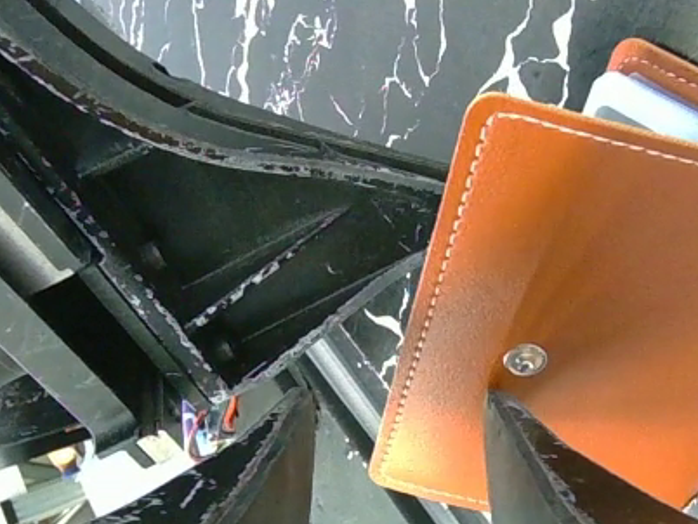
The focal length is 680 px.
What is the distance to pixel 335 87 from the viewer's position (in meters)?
0.261

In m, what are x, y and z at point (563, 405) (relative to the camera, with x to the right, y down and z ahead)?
(0.047, 0.031, 0.143)

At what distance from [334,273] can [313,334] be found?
1.6 centimetres

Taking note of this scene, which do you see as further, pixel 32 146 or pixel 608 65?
pixel 608 65

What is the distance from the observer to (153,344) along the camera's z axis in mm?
151

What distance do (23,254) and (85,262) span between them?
0.035ft

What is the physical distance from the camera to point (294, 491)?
112mm

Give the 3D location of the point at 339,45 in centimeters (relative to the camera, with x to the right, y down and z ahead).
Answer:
(-0.3, -7.8, 25.4)

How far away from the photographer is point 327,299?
0.564 feet

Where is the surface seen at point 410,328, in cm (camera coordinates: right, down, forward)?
(1.3, 1.4, 14.0)

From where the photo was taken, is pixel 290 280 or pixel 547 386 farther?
pixel 290 280

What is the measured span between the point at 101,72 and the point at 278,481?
0.086 metres

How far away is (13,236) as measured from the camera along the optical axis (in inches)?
5.13

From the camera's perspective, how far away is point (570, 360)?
137 mm

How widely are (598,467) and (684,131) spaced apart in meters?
0.084

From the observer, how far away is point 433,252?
0.130 m

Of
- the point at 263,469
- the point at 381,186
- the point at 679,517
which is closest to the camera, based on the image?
the point at 679,517

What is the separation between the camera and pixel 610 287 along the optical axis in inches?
5.00

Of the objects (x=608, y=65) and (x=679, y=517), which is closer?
(x=679, y=517)

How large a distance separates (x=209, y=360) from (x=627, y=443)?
0.098 metres

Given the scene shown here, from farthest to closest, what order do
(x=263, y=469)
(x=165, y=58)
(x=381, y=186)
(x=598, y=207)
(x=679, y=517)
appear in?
(x=165, y=58)
(x=381, y=186)
(x=598, y=207)
(x=263, y=469)
(x=679, y=517)

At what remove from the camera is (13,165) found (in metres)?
0.127

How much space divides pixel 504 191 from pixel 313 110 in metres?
0.166
